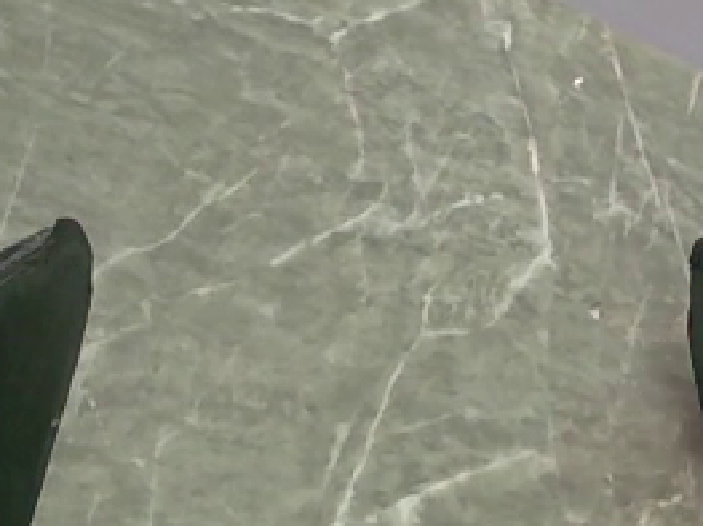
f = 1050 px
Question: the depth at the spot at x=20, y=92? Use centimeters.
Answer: 50.0 centimeters

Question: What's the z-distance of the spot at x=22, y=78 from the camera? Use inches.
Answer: 19.9 inches

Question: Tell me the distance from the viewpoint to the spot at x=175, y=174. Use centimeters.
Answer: 51.6 centimeters

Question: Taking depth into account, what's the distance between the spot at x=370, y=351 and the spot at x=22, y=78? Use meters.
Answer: 0.212 meters

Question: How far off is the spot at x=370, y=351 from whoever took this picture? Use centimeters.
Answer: 51.0 centimeters

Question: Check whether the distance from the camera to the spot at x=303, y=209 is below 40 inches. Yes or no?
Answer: yes

